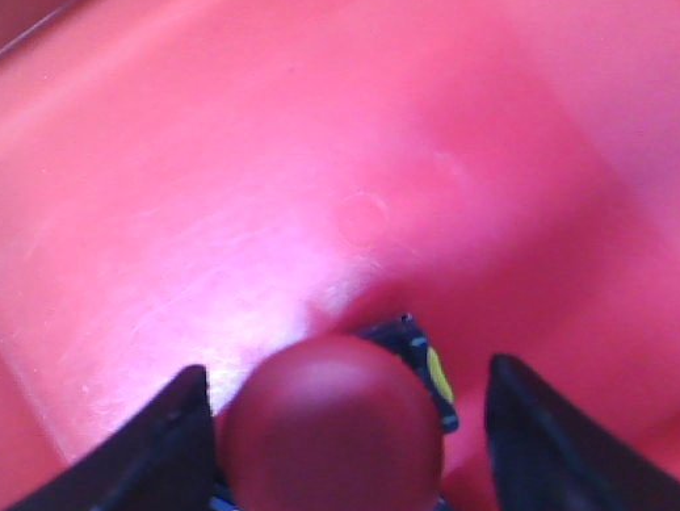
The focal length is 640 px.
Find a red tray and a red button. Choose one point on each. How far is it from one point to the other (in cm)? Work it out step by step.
Red tray: at (192, 168), depth ≈ 19.3 cm
Red button: at (331, 444), depth ≈ 10.5 cm
Difference across the image ≈ 6.9 cm
Depth difference = 19.3 − 10.5 = 8.8 cm
Distance = √(difference across the image² + depth difference²) = √(6.9² + 8.8²) = 11.2 cm
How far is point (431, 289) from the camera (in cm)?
18.2
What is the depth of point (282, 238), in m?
0.19
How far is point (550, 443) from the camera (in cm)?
8.5
